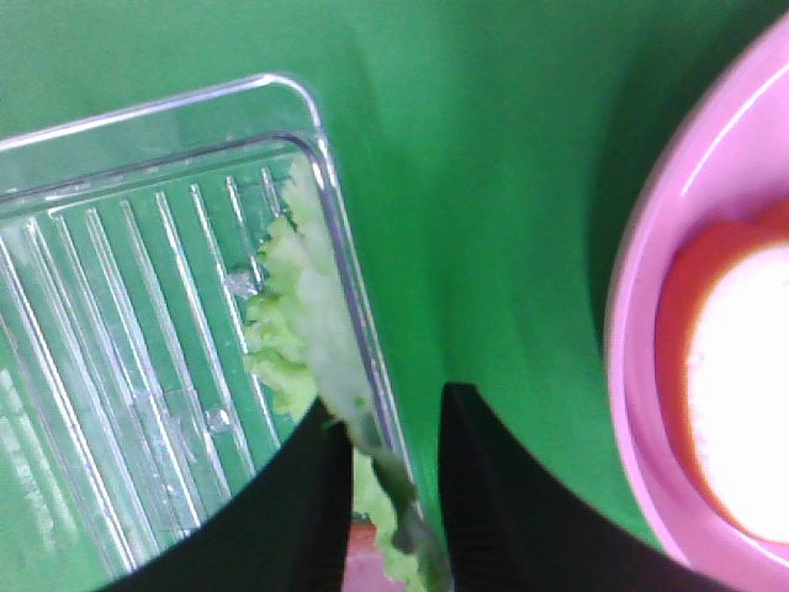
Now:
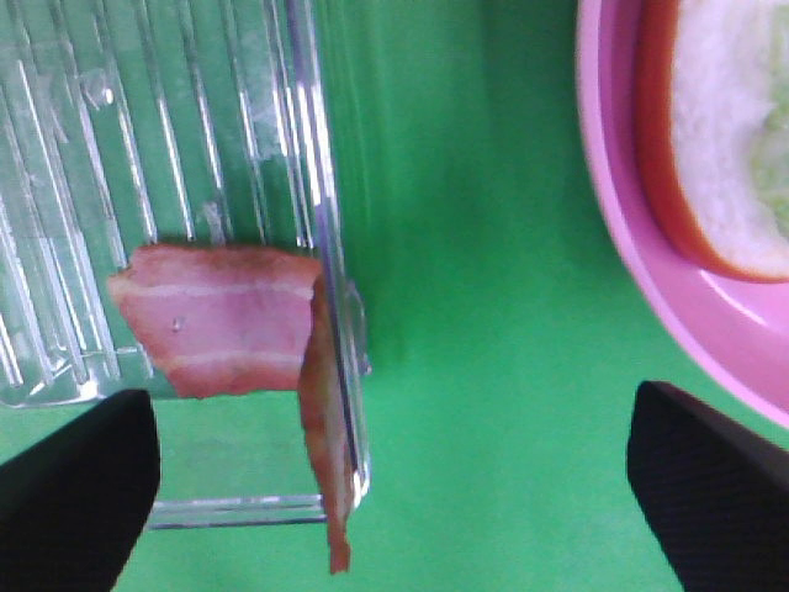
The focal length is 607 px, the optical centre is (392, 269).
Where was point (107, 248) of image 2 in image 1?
hidden
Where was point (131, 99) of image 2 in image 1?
[244, 424]
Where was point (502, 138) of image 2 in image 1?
[552, 427]
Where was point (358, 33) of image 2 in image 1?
[423, 361]
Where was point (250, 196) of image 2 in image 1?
hidden
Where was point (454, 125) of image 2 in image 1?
[510, 419]
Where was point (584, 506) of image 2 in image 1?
out of view
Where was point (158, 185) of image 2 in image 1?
hidden
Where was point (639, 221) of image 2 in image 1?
[679, 505]
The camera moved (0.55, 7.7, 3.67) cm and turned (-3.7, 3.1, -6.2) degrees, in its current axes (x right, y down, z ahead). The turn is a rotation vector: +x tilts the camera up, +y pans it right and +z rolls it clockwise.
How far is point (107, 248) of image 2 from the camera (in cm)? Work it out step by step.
Same point in image 1: hidden, so can't triangulate
Depth ≈ 17.7 cm
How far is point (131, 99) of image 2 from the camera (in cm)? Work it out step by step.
Same point in image 1: (244, 424)
Lens distortion: small
Without the rotation = (244, 424) rotated by (3.7, -3.1, 6.2) degrees = (197, 366)
Shift in y = 366 − 99 = 267 px
Pixels from centre = 366 − 269 = 97 px
Depth = (focal length × move down − pixels from centre × move ahead) ÷ shift = (607 × 7.7 − 97 × 3.67) ÷ 267 = (4673.9 − 355.99) ÷ 267 = 4317.91 ÷ 267 = 16.2 cm
